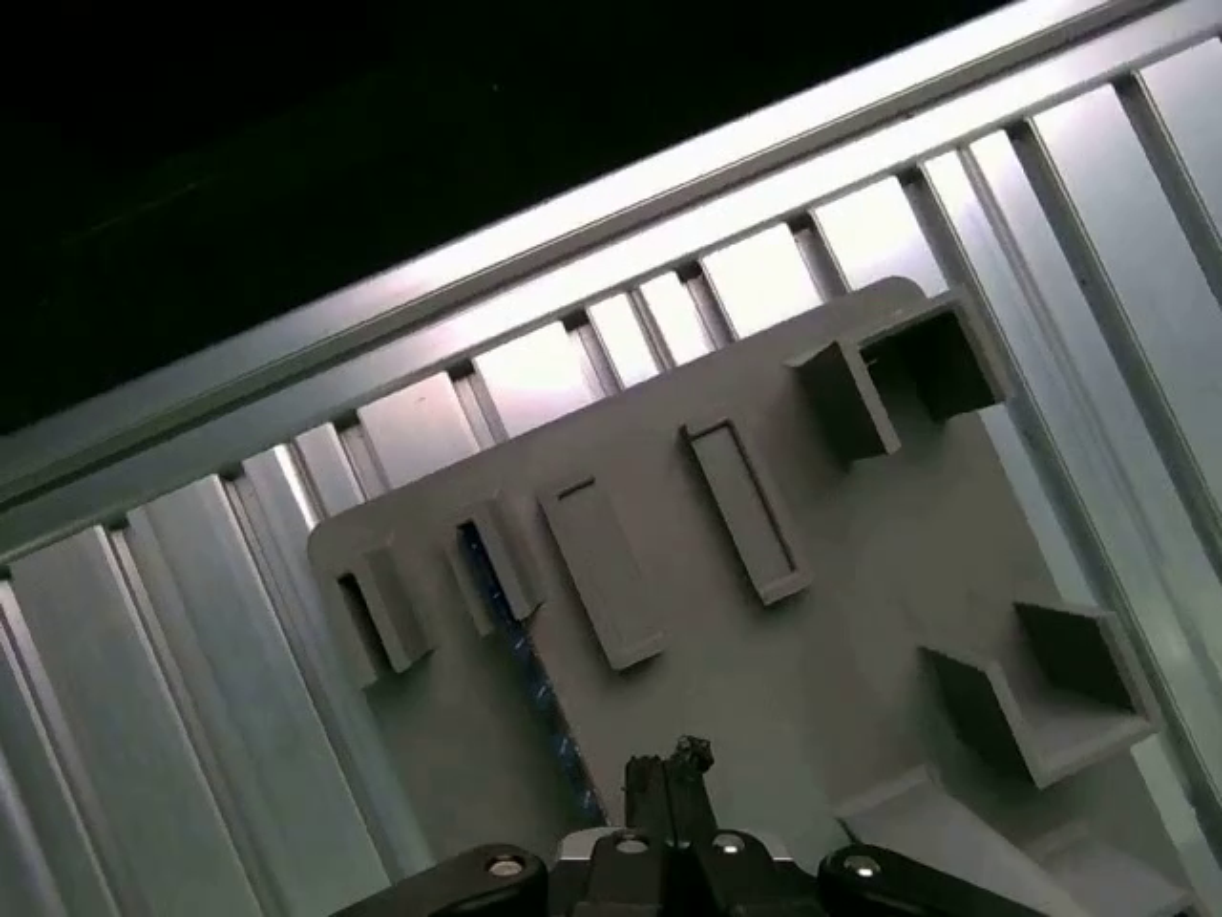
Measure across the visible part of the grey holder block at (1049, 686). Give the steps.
Real span ≈ 5.2 cm
Endpoints: (957, 729), (1129, 650)
Apparent span = √((1129 - 957)² + (729 - 650)²) = 189 px
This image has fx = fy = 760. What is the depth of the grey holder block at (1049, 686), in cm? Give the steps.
Depth = focal length × real span / apparent span = 760 × 5.2 / 189 = 20.9 cm
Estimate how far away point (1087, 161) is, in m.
0.245
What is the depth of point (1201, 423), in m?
0.242
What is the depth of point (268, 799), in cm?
23.1
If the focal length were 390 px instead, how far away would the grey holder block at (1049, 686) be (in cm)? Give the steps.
Depth = focal length × real span / apparent span = 390 × 5.2 / 189 = 10.7 cm
